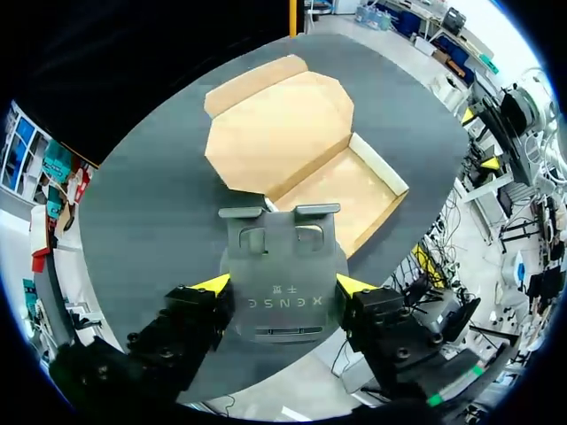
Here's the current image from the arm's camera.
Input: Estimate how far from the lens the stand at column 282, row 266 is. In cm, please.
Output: Roughly 9.5 cm.
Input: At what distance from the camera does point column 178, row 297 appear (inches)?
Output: That's 2.6 in.
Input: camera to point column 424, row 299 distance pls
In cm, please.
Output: I'd estimate 78.5 cm.
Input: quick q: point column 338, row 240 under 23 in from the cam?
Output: yes
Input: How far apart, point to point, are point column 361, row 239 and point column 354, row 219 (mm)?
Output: Straight line: 42 mm.
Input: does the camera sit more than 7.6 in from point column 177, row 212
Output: yes
